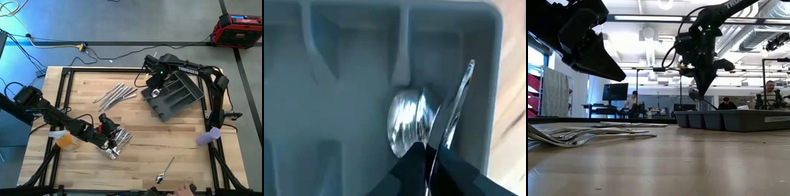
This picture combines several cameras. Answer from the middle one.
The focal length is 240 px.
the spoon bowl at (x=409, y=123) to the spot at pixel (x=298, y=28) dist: 11.3cm
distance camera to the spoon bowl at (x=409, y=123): 18.7cm
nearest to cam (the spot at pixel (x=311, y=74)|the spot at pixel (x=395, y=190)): the spot at pixel (x=395, y=190)
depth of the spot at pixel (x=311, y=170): 21.3cm
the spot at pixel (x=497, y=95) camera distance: 20.2cm
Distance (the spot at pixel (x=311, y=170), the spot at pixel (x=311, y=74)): 8.4cm
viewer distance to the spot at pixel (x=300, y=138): 20.9cm
